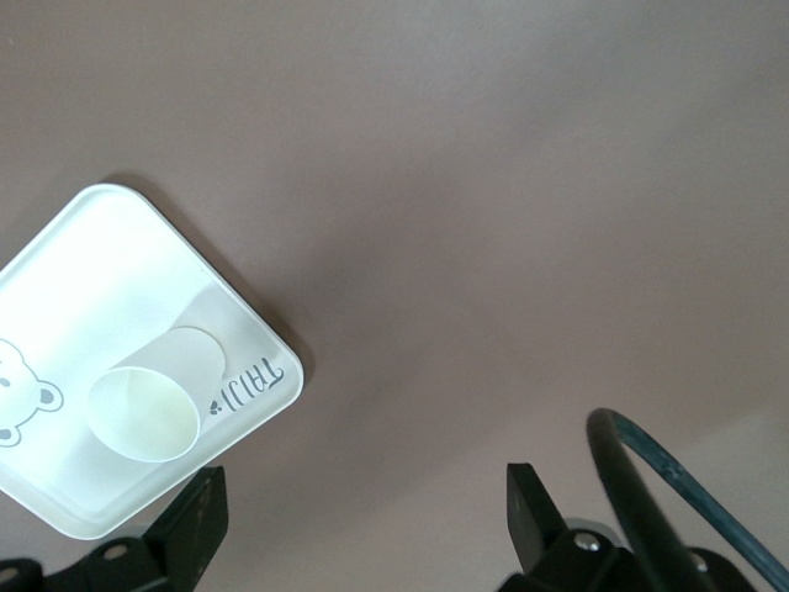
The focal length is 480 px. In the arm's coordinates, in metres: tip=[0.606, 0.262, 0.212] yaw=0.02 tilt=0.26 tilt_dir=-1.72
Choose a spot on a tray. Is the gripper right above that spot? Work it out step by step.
Tray: pixel (74, 284)
Where the gripper would land: (392, 273)
Offset right in the image ≈ -0.247 m
Offset up in the image ≈ -0.006 m
Image right, in the arm's axes = (cos(yaw), sin(yaw)) = (cos(0.02), sin(0.02)) = (1.000, 0.020)
Image up, in the arm's axes = (-sin(yaw), cos(yaw)) = (-0.020, 1.000)
Move = offset right × image right + offset up × image up = -0.247 × (1.000, 0.020) + (-0.006) × (-0.020, 1.000) = (-0.247, -0.011) m
Target = tip + move = (0.606, 0.262) + (-0.247, -0.011) = (0.359, 0.251) m
Distance to move = √((-0.247)² + (-0.011)²) = 0.247 m
Lined up (within 0.02 m)? 0.247 ≥ 0.02, so no
